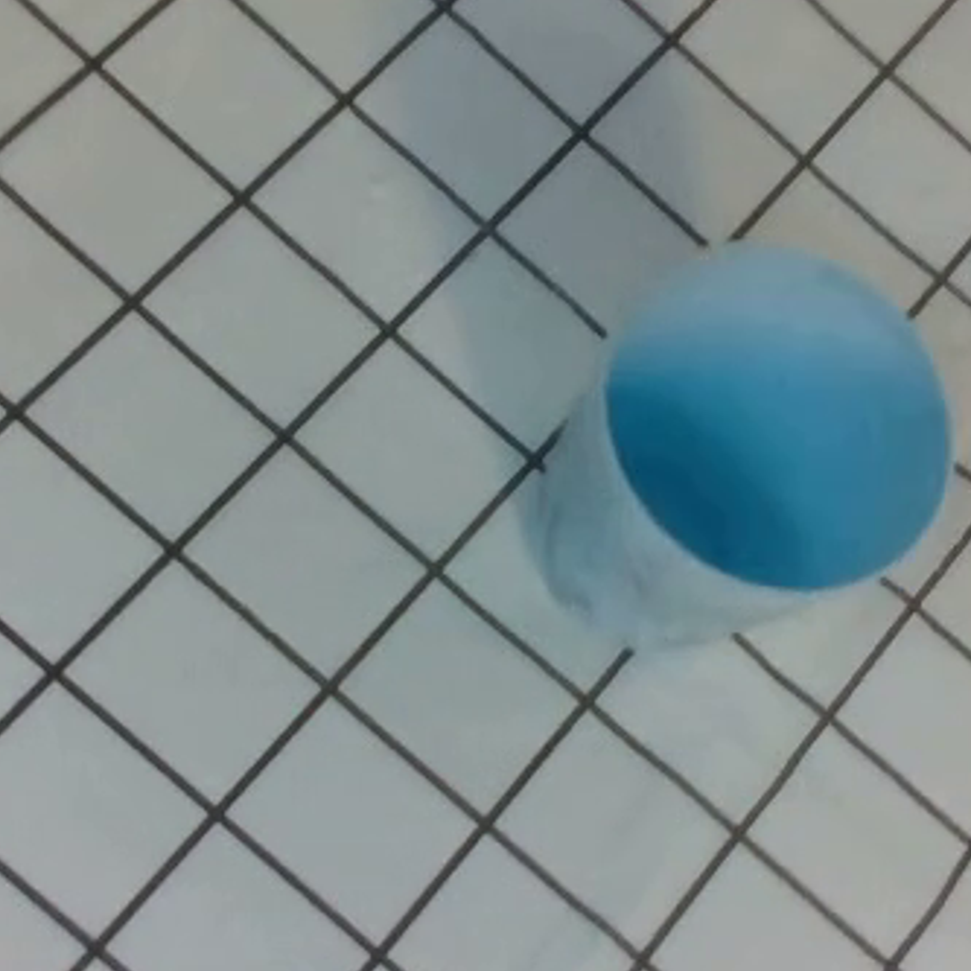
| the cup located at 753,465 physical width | 0.074 meters |
